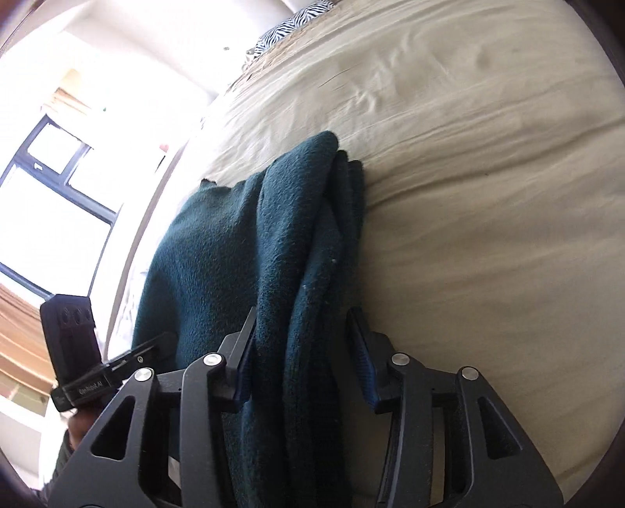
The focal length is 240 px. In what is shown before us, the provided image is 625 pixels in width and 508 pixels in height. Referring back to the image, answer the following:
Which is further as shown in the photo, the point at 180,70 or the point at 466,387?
the point at 180,70

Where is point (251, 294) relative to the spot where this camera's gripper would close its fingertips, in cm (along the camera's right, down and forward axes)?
(-3.4, -1.1, 0.8)

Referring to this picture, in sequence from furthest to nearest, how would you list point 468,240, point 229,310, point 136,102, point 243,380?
point 136,102, point 229,310, point 468,240, point 243,380

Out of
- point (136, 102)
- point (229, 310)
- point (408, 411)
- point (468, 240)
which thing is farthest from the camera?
point (136, 102)

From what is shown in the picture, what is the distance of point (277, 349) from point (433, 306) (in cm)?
7.3

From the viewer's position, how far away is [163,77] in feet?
4.853

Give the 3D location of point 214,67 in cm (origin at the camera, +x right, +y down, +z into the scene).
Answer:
(-82.5, -161.9, 155.0)

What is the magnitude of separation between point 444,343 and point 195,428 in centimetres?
10.1

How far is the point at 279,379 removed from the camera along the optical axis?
8.3 cm

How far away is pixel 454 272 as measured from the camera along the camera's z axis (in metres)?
0.099

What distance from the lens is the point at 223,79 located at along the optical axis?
65.98 inches

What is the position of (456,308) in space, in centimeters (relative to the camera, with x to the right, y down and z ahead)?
(6.8, 2.7, 9.2)

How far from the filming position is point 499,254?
8.7 centimetres

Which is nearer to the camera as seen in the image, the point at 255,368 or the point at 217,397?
the point at 217,397

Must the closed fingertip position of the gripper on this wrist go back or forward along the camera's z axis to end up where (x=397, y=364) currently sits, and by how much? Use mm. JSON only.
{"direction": "back", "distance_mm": 60}

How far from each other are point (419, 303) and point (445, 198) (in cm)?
5.9

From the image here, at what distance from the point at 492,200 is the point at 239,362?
0.452ft

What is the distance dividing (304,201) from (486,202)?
0.096m

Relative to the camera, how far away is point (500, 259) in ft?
0.280

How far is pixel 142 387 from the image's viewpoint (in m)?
0.053

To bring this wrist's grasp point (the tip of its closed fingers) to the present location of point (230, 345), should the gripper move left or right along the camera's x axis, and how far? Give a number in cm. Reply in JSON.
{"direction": "left", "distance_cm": 3.1}

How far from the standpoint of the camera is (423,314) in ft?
0.333

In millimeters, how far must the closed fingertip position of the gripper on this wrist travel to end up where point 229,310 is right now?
50

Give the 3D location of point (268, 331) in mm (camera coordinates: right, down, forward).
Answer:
(-15, 31, 89)

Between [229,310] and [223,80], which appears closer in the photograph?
[229,310]

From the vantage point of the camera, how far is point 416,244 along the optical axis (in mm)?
117
